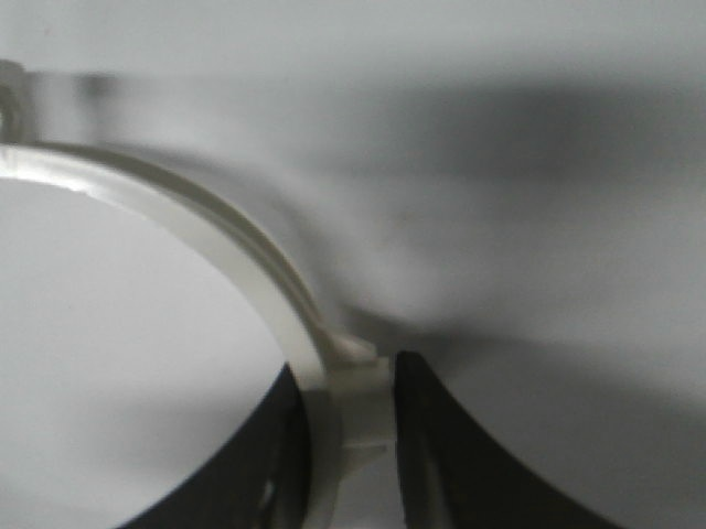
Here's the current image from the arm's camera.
Can you tell how far the spot at pixel (309,43) is from the camera (mm)?
approximately 120 millimeters

At what distance from the camera does the spot at pixel (244,260) appear (mm)?
approximately 95 millimeters

Find the distance between the spot at pixel (641,411) and the camera. [mm]
approximately 127 millimeters

What's the camera depth reading for the spot at pixel (447,230) (mm)?
approximately 124 millimeters

Given 200 millimeters, is the spot at pixel (417,267) nearer the camera than that? (yes/no)
yes

